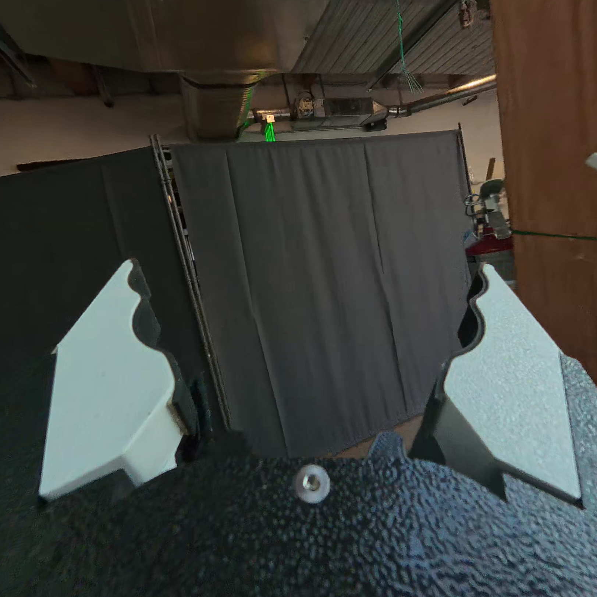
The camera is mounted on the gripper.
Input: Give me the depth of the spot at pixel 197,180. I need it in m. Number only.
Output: 1.328
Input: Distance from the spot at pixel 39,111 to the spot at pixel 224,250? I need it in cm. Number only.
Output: 323.6
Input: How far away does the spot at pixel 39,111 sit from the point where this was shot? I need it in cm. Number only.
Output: 297.5
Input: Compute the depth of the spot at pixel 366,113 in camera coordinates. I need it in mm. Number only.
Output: 3559
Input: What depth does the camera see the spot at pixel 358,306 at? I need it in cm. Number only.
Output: 167.9
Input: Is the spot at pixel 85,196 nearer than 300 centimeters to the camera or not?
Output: Yep.
